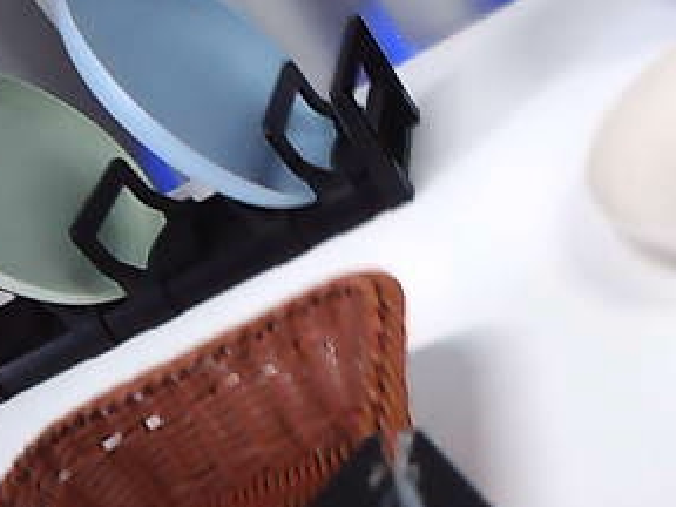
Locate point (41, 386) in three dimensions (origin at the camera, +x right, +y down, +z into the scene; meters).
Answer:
(-0.196, 0.088, 0.715)

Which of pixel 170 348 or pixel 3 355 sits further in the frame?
pixel 3 355

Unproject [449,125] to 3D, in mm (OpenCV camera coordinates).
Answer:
(71, -82, 675)

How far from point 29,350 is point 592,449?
45.1 cm

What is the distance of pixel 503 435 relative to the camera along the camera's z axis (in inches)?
15.84

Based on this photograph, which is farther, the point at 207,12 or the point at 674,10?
the point at 207,12

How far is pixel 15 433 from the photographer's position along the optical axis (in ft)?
2.21

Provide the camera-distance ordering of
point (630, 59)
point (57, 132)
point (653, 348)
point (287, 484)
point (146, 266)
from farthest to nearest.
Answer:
point (57, 132) > point (146, 266) > point (630, 59) > point (287, 484) > point (653, 348)

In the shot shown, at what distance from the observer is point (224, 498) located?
45.6 centimetres

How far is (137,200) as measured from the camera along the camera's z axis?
29.92 inches

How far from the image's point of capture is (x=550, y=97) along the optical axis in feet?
2.04

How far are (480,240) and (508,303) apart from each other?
0.220 feet

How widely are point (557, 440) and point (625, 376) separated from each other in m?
0.04

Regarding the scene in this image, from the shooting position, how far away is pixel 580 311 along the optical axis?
438 mm

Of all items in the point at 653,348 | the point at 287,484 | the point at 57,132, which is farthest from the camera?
the point at 57,132

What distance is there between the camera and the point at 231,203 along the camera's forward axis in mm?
701

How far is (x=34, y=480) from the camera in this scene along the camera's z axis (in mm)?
451

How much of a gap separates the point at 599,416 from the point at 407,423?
0.08 meters

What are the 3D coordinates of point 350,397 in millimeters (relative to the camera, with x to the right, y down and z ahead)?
(5, 60, 440)

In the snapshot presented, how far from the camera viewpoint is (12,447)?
0.66m

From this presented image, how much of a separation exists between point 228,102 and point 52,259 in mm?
149

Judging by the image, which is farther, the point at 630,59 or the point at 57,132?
the point at 57,132

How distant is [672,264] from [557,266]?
0.201 ft
